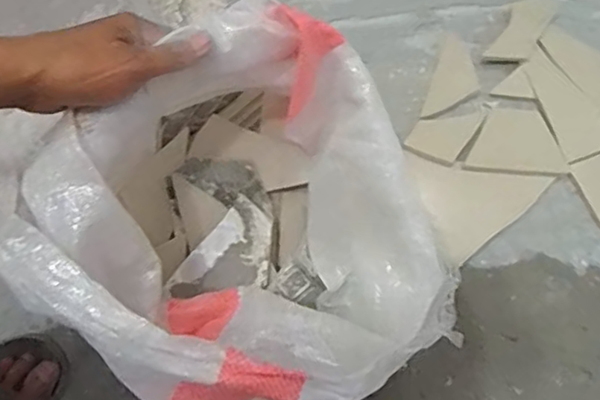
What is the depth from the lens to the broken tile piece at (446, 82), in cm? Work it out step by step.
Edges: (454, 35), (428, 118)
Real size parallel to the image plane ≈ 11.5 cm
Size in pixels = √((454 − 428)² + (118 − 35)²) = 87 px
Focal length ≈ 580 px
Depth = focal length × real size ÷ size in pixels = 580 × 11.5 ÷ 87 = 76.7 cm
